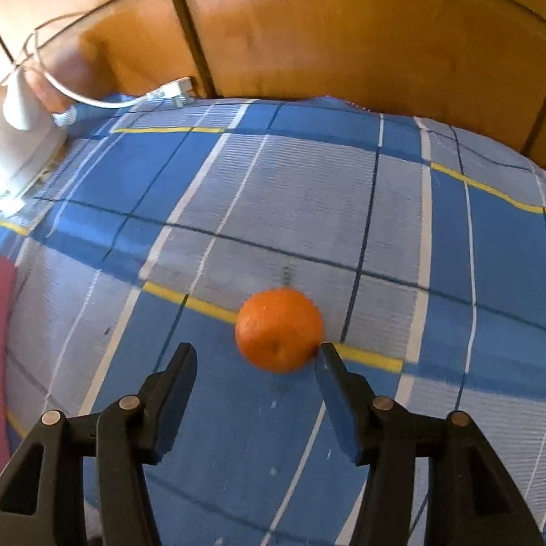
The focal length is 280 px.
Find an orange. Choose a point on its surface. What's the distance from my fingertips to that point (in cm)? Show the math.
Where the fingertips would meet: pixel (257, 351), depth ~ 12.9 cm
Orange: pixel (278, 328), depth ~ 11.7 cm
Forward = object depth - fingertip depth = 11.7 - 12.9 = -1.2 cm
Right of the fingertips ~ 0.9 cm
Down from the fingertips ~ -1.3 cm
Distance = sqrt(forward**2 + right**2 + down**2) = sqrt((-1.2)**2 + 0.9**2 + (-1.3)**2) = 2.0 cm
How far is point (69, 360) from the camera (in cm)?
15.9
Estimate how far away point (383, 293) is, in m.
0.15
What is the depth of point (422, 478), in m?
0.10
